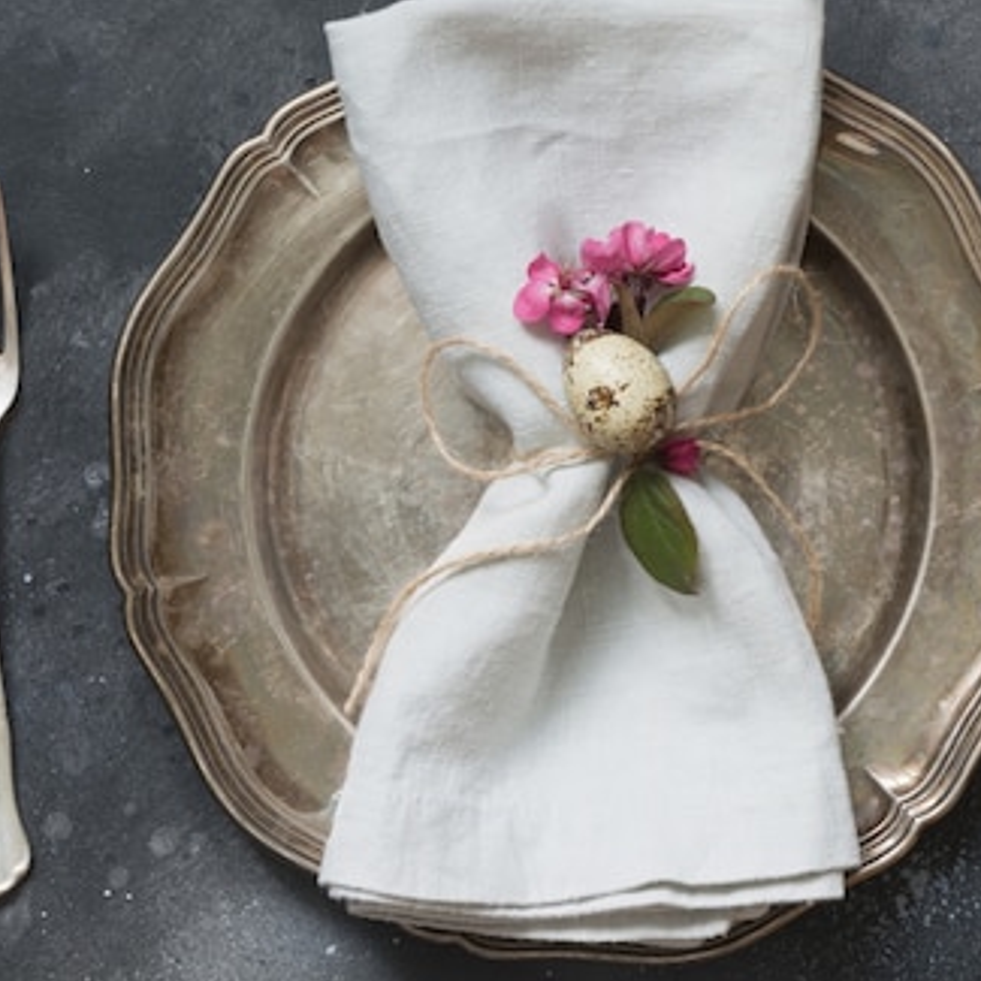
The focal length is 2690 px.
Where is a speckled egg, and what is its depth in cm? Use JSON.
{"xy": [617, 393], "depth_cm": 67.0}
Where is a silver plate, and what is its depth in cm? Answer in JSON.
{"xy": [366, 493], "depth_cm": 73.4}
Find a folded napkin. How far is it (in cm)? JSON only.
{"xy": [575, 644], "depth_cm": 70.8}
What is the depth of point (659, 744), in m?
0.70
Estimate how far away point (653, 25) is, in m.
0.70
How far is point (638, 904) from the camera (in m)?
0.69
